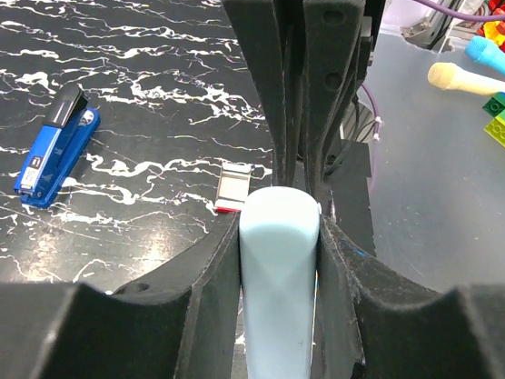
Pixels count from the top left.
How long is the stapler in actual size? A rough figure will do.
The length of the stapler is about 14 cm.
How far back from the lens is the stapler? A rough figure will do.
The image puts the stapler at a depth of 43 cm.
